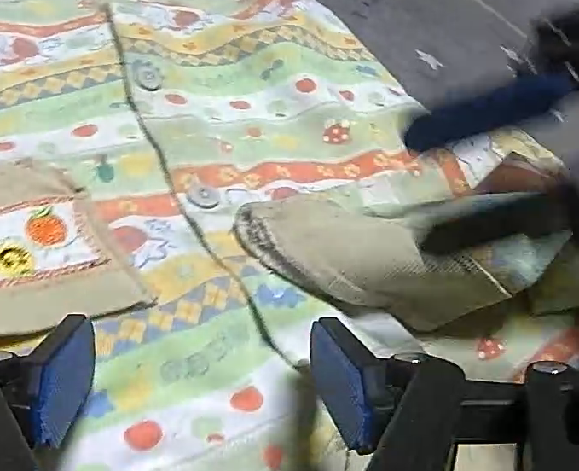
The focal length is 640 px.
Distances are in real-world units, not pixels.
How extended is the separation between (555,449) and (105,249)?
0.508 feet

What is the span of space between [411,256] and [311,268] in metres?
0.034

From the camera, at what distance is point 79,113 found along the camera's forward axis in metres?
0.245

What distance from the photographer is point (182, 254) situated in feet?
0.677

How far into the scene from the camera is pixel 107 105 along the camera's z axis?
0.834ft

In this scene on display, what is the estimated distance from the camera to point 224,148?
259 mm

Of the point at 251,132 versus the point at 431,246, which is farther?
the point at 251,132

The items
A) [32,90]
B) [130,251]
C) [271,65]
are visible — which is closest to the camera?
[130,251]

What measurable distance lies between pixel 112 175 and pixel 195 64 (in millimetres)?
92

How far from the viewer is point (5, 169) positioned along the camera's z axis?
20.4 cm

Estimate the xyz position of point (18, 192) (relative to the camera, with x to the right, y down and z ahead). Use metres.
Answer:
(-0.091, -0.014, 0.199)

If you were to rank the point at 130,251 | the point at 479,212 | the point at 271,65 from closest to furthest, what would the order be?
the point at 479,212
the point at 130,251
the point at 271,65

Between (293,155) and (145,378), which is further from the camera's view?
(293,155)

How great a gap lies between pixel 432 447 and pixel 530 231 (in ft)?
0.304

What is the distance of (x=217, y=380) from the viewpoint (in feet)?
0.587

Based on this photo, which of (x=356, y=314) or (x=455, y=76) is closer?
(x=356, y=314)

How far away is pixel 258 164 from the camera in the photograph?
0.260 meters

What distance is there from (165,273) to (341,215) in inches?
2.64

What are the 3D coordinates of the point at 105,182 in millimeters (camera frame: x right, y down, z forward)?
(-65, -19, 219)

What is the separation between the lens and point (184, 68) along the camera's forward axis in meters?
0.285

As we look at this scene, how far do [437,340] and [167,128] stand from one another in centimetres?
13.3

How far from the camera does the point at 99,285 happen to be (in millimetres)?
183

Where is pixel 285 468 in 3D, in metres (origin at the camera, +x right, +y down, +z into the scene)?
(0.000, 0.064, 0.167)
